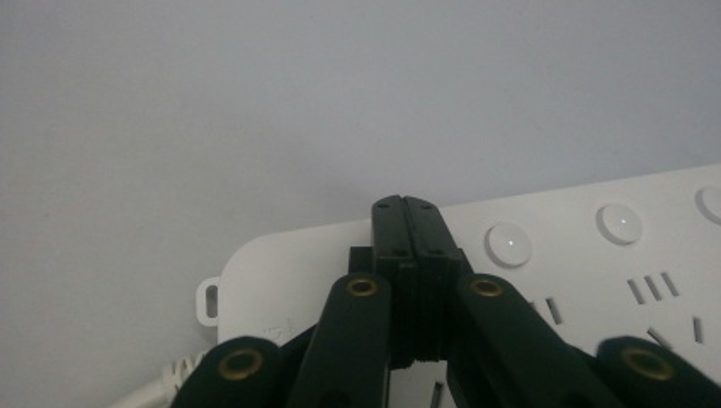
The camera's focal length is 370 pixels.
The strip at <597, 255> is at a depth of 12.3 cm.
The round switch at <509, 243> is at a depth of 12.1 cm.
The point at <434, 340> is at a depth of 7.6 cm.
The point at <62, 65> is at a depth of 17.3 cm.
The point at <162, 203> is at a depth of 14.8 cm.
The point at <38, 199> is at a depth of 14.3 cm.
